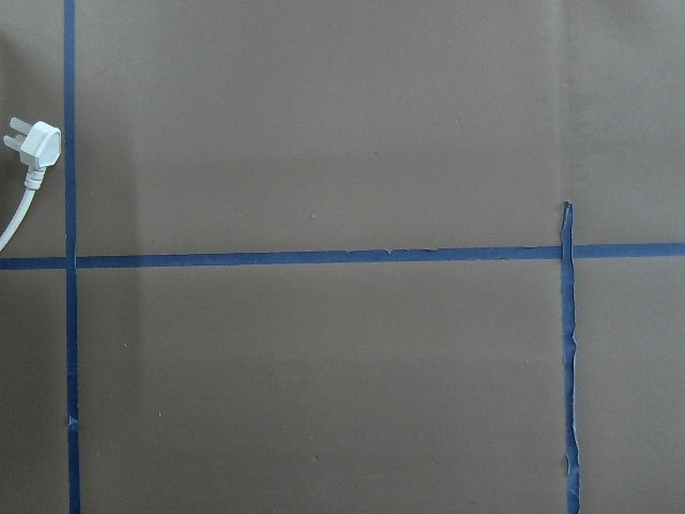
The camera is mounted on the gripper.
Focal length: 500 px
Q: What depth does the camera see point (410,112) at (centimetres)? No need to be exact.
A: 39 centimetres
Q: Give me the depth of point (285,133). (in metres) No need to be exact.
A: 0.40 metres
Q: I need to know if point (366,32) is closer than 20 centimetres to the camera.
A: no
